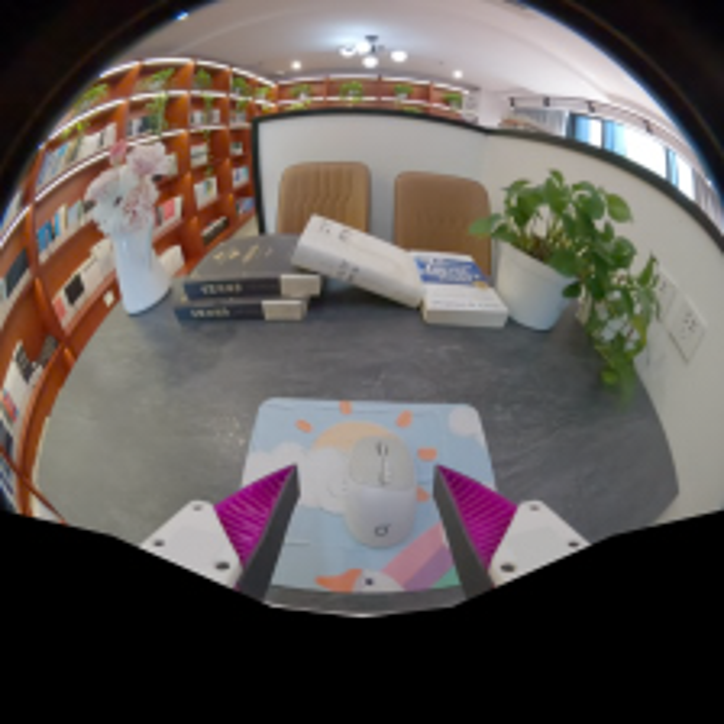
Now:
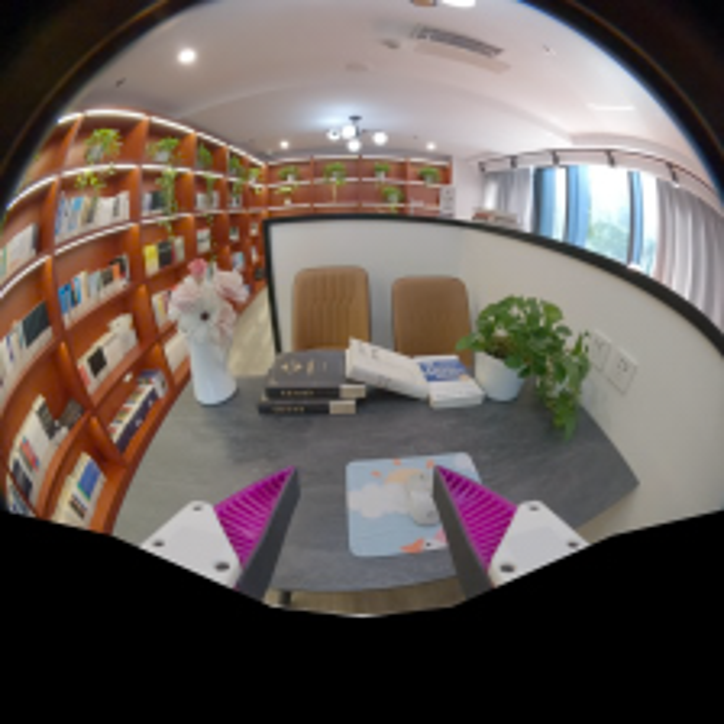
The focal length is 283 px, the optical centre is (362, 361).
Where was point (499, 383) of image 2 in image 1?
[531, 300]
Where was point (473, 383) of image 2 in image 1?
[493, 293]
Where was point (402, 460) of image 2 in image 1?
[356, 405]
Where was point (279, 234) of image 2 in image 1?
[269, 131]
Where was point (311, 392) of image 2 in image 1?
[239, 287]
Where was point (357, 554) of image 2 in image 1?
hidden
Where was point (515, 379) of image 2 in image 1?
[556, 298]
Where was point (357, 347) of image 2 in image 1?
[318, 225]
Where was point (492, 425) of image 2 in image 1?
[519, 363]
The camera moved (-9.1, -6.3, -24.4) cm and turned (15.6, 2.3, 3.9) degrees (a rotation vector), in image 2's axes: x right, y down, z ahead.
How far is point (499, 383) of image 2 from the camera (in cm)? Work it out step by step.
In image 1: (531, 300)
Lens distortion: too large to triangulate
Depth ~ 66.3 cm
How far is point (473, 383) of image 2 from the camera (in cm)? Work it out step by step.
In image 1: (493, 293)
Lens distortion: too large to triangulate
Depth ~ 71.2 cm
